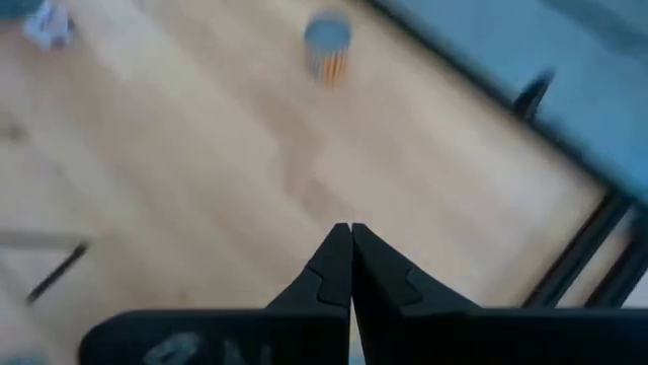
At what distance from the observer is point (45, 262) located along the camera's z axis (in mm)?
418

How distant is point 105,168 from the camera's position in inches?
17.63

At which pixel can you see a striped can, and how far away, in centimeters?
(328, 46), 42.9 centimeters

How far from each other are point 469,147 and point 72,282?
21.64 inches

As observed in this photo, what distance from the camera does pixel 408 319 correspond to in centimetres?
6.0

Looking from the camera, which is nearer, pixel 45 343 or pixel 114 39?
pixel 45 343

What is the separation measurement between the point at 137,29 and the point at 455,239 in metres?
0.555

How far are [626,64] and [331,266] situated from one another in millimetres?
630

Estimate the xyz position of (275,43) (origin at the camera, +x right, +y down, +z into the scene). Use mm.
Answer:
(-71, -208, 493)

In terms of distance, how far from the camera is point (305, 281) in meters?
0.065

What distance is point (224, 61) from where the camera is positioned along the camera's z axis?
48.6cm

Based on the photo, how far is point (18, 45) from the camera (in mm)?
494

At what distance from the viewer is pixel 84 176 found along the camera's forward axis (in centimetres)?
44.5

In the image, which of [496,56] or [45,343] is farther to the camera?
[496,56]

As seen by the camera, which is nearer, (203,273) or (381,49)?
(203,273)

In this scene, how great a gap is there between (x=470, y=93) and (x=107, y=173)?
1.707ft

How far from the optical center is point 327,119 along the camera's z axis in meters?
0.463

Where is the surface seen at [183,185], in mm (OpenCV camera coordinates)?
(-188, 5, 442)
